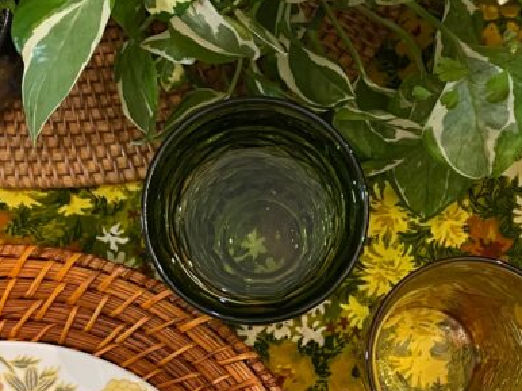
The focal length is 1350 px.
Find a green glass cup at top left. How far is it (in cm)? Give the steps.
Location: (254, 210)
Edge pixels: (252, 324), (257, 96)
Size in pixels = sqrt((257 - 252)^2 + (324 - 96)^2) = 228 px
Real size: about 10.3 cm
Depth = focal length * real size / size in pixels = 1350 * 10.3 / 228 = 61.0 cm
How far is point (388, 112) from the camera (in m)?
0.590
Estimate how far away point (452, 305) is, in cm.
64.8
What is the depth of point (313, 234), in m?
0.628
